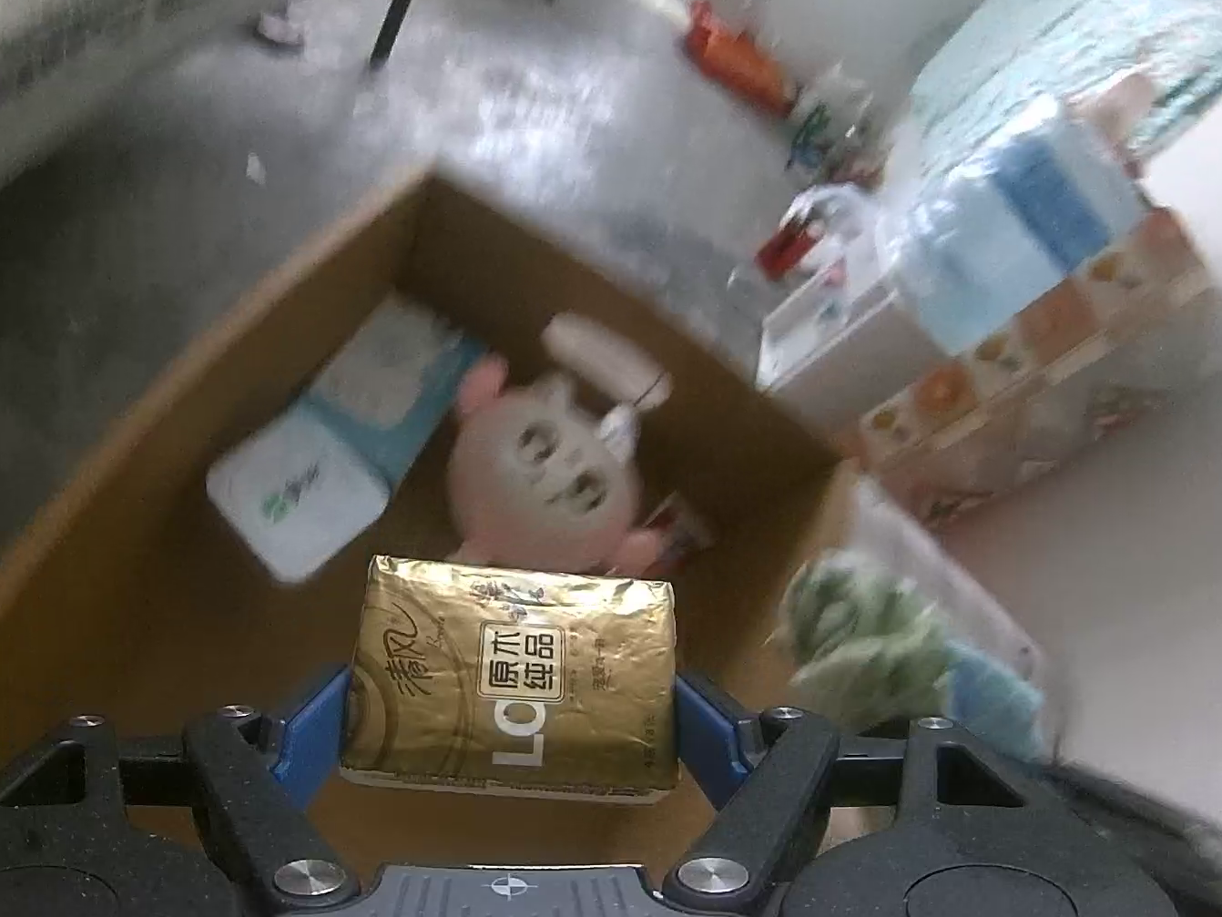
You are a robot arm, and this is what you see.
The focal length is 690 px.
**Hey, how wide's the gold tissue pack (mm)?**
40 mm

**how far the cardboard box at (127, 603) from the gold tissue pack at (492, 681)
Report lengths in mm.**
213 mm

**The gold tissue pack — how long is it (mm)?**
56 mm

